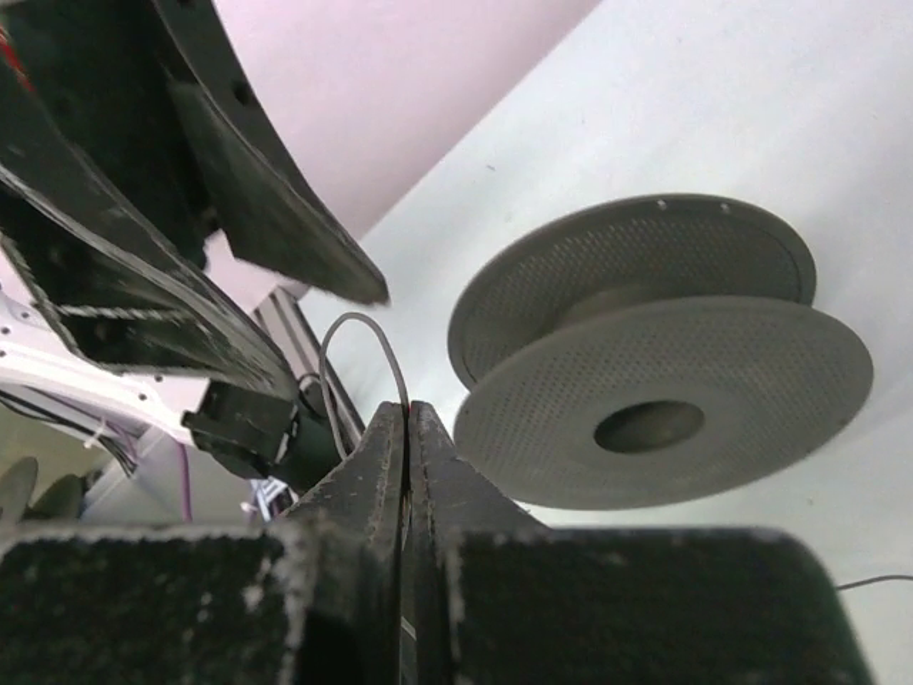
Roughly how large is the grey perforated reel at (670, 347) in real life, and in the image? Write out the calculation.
Physical span ≈ 15.0 cm
Edges: (469, 387), (827, 316)
Span in pixels = √((827 − 469)² + (387 − 316)²) = 365 px
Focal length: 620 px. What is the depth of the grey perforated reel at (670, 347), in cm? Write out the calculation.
Distance from the camera = focal length × physical span ÷ span in pixels = 620 × 15.0 ÷ 365 = 25.5 cm
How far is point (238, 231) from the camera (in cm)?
23.5
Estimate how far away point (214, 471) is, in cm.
69.0
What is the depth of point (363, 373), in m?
0.63
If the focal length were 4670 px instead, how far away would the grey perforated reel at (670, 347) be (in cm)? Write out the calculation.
Distance from the camera = focal length × physical span ÷ span in pixels = 4670 × 15.0 ÷ 365 = 191.9 cm
